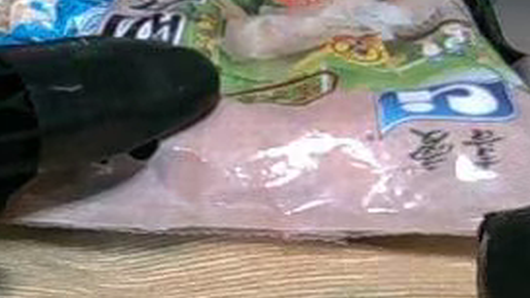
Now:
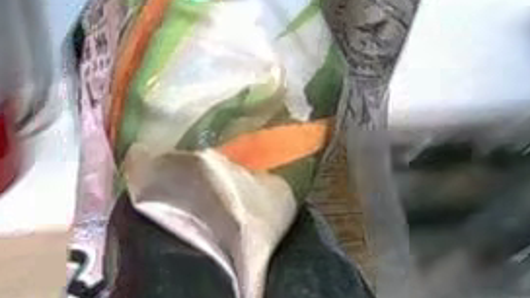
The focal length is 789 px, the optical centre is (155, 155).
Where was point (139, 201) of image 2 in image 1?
moved
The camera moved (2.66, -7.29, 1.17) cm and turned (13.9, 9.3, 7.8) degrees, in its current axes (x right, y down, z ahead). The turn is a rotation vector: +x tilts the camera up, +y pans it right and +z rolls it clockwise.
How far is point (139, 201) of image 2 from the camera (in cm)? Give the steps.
Match in image 1: it moved, so can't triangulate
Estimated depth ≈ 7.7 cm
